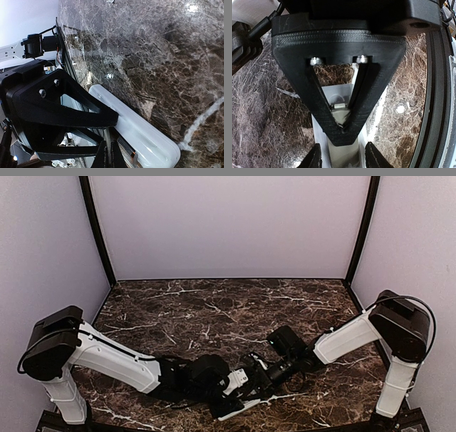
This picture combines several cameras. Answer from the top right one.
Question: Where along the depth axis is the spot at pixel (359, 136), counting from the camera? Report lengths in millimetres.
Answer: 115

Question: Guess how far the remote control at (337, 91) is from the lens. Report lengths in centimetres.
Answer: 11.7

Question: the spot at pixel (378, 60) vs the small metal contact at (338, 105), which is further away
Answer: small metal contact at (338, 105)

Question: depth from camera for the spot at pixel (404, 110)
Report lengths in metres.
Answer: 0.126

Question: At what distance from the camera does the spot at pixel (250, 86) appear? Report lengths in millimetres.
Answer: 124

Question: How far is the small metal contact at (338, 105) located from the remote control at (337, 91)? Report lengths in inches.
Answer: 1.5

